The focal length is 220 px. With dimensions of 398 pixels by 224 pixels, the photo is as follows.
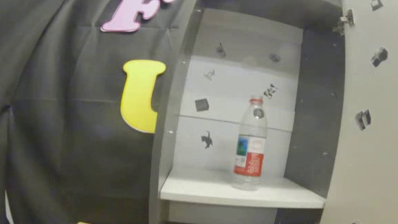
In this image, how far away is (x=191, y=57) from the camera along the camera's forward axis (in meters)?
0.747

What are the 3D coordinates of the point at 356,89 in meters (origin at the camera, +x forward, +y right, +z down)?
(0.382, 0.326, -0.075)

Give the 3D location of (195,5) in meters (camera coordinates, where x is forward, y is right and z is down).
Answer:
(0.460, -0.020, -0.288)

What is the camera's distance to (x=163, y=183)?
1.519 feet

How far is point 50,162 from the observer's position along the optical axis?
2.629 ft

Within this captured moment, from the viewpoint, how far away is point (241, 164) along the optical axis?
48.6 cm

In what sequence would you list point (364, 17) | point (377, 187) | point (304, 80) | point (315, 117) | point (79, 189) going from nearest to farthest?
point (377, 187) → point (364, 17) → point (315, 117) → point (304, 80) → point (79, 189)

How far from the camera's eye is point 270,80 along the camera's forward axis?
29.37 inches

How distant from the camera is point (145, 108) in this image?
0.890 metres

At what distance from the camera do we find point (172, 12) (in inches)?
40.76

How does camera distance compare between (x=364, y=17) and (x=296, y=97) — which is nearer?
(x=364, y=17)

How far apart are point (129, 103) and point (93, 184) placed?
0.413 metres

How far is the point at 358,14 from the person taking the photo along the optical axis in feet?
1.258

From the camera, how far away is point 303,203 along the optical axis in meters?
0.400

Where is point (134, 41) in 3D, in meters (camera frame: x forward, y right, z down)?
(0.972, -0.308, -0.395)

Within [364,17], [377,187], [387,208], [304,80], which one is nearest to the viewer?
[387,208]

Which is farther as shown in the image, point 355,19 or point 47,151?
point 47,151

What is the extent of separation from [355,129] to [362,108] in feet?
0.171

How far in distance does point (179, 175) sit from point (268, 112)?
1.253ft

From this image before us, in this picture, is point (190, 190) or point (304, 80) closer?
point (190, 190)

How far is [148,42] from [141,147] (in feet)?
1.778

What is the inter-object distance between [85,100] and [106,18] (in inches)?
20.03

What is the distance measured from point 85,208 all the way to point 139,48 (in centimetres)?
83.6
